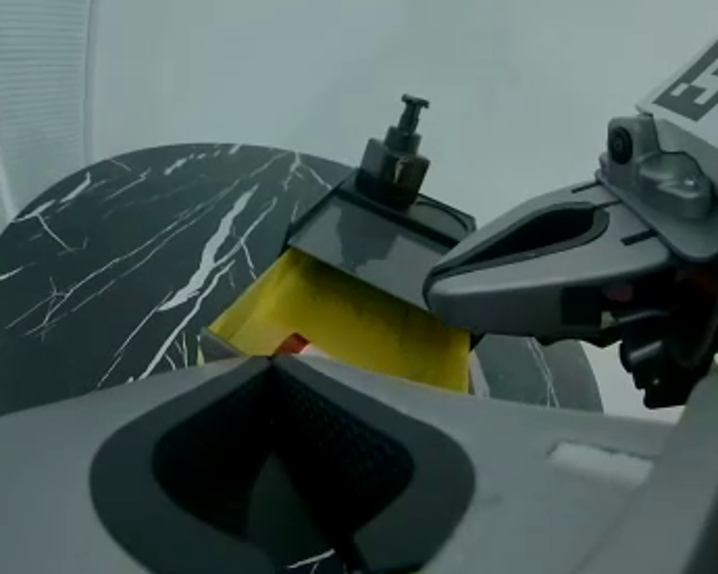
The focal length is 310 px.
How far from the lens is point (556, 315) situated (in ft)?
0.393

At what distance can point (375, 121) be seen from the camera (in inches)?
28.32

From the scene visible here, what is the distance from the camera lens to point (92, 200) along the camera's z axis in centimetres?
29.8

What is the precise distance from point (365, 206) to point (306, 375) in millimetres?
333

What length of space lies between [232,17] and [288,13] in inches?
7.04

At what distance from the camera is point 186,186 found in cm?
40.6

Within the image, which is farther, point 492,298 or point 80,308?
point 80,308

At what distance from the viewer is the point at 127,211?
31.5cm

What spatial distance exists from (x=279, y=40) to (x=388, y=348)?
31.30 inches

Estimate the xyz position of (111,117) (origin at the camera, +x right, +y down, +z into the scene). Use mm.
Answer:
(-930, -607, 820)

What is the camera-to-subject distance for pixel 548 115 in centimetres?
62.3

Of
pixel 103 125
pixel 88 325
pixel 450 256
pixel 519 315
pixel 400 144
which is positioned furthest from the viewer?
pixel 103 125

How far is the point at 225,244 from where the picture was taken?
13.73 inches

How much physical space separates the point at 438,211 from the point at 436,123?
360 millimetres

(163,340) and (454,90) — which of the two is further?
(454,90)

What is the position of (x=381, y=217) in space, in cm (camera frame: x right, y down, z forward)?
(3.1, -8.9, 40.7)

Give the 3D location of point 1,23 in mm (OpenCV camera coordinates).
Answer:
(-928, -640, 274)

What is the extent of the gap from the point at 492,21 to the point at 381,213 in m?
0.567

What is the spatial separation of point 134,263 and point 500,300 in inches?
12.36

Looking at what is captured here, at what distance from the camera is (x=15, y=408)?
135 millimetres

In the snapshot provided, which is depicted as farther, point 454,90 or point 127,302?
point 454,90

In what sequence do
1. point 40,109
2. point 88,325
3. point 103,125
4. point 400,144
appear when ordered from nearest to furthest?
point 88,325 < point 400,144 < point 40,109 < point 103,125

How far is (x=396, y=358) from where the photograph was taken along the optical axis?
0.311 m
